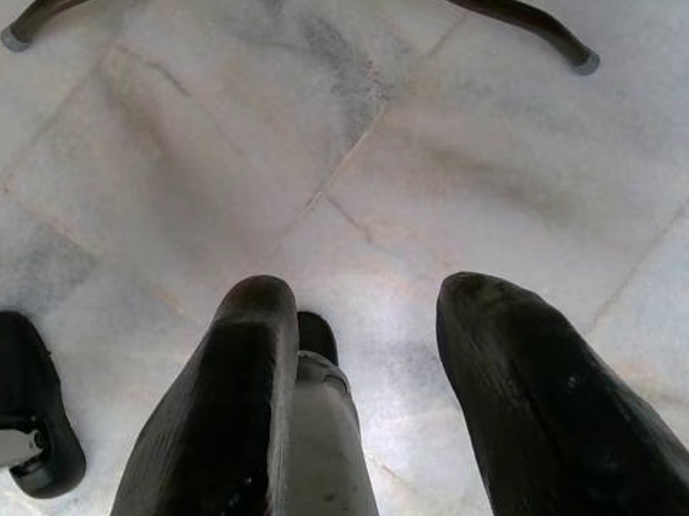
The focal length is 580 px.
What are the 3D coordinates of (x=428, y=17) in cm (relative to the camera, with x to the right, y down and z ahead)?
(9.5, -27.2, 65.3)

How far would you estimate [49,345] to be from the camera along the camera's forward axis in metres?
0.599

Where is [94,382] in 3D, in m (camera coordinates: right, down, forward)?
(-0.266, 0.133, 0.601)

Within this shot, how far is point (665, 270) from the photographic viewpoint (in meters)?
0.674

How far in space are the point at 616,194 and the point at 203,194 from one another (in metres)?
0.465

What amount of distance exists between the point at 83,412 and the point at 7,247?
0.196 m

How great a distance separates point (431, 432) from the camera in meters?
0.632

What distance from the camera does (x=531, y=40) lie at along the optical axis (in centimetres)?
66.3

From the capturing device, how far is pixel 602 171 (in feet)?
2.196

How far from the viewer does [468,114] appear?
2.145ft

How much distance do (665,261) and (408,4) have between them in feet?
1.350

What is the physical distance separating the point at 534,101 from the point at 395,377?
0.346 m

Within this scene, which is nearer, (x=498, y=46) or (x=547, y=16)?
(x=547, y=16)

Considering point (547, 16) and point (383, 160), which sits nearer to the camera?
point (547, 16)

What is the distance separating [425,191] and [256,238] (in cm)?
19.4

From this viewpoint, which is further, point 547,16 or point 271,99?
point 271,99

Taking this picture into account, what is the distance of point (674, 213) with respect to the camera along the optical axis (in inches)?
26.71

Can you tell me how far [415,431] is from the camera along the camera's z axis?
0.630 meters

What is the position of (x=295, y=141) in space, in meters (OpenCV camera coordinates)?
(-0.053, -0.129, 0.634)

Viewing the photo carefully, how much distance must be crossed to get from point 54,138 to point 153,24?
0.549 feet

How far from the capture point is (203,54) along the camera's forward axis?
2.070 feet
